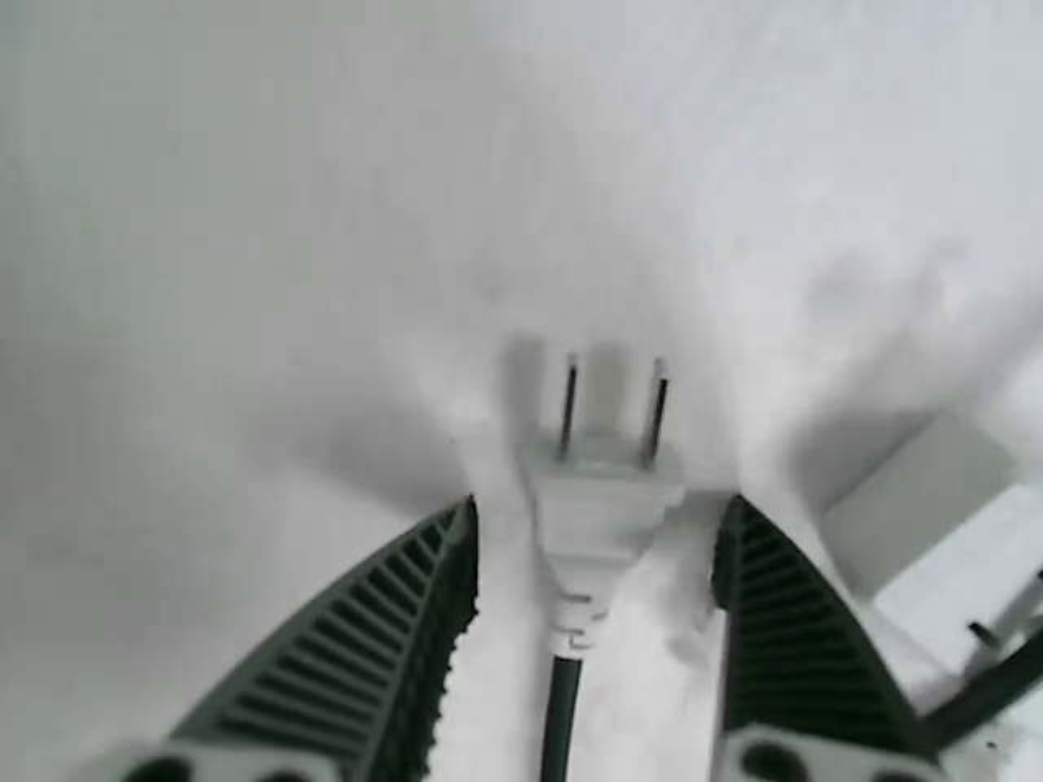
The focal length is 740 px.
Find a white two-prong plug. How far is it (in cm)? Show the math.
Pixel: (607, 489)
Edges: (536, 513), (683, 491)
Apparent size = sqrt((683 - 536)**2 + (513 - 491)**2) = 149 px
Real size ~ 2.4 cm
Depth = focal length * real size / apparent size = 740 * 2.4 / 149 = 11.9 cm
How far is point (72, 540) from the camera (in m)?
0.139
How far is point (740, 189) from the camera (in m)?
0.109
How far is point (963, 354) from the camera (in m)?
0.120
